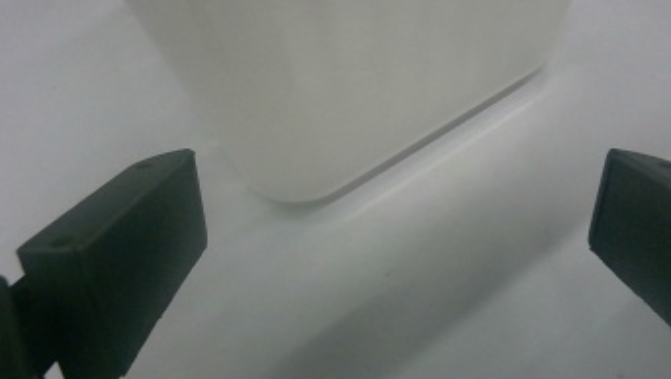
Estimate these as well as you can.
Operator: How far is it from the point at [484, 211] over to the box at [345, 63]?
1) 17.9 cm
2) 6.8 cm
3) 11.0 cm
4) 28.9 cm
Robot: 2)
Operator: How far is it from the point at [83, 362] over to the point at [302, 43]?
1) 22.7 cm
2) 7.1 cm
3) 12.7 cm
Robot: 2)
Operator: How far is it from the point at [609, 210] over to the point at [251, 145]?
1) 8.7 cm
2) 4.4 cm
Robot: 1)
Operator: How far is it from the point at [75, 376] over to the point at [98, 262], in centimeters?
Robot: 1.9 cm.
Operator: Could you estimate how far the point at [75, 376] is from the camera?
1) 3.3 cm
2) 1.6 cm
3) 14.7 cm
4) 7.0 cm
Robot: 4)
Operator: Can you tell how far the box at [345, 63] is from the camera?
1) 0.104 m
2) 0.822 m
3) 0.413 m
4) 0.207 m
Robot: 1)
